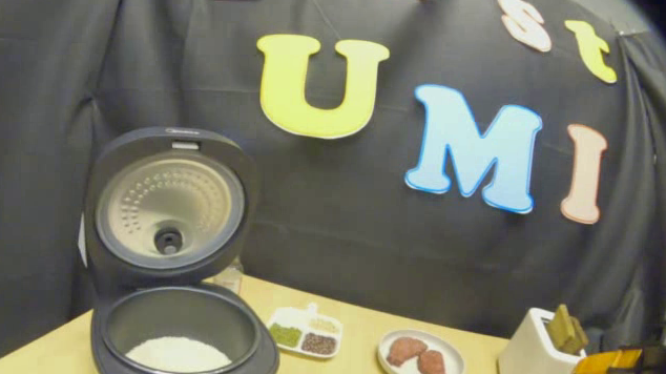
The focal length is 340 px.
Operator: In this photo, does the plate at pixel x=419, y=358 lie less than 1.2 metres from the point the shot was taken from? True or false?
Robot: true
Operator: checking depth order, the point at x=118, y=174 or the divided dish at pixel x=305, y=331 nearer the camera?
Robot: the point at x=118, y=174
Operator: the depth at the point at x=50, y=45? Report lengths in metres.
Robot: ~0.680 metres
